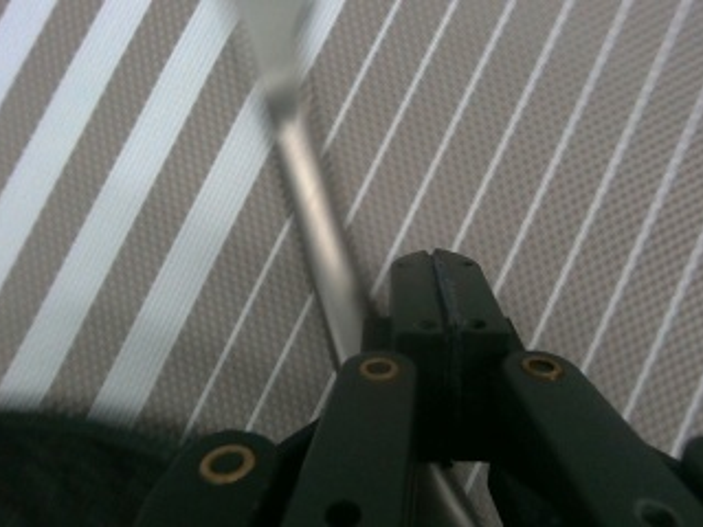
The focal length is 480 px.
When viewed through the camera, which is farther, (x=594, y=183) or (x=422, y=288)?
(x=594, y=183)

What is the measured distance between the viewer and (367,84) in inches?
4.52

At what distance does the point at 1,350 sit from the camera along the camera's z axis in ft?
0.40

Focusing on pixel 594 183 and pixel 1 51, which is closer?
pixel 594 183

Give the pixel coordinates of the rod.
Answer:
[313, 220]

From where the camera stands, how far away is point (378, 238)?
4.46 inches

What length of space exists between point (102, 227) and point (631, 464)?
4.75 inches

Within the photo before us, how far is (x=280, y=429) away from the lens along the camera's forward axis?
11.4 cm

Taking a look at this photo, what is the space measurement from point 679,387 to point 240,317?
10.4 cm

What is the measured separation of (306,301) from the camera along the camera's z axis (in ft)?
0.38

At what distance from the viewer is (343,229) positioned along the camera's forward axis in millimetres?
114

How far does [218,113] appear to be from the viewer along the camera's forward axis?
120mm

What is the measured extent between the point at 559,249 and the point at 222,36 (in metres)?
0.10

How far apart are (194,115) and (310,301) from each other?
5.4cm

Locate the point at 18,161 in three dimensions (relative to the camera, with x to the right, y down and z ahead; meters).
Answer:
(-0.083, -0.026, 0.125)

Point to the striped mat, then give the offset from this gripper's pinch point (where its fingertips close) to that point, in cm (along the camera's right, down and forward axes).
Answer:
[633, 220], offset (4.7, -1.6, -0.8)

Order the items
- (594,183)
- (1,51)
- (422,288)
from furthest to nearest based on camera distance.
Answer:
(1,51)
(594,183)
(422,288)

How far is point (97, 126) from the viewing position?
0.12m

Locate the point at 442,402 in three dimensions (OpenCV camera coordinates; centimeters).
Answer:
(1.5, 2.2, 7.5)
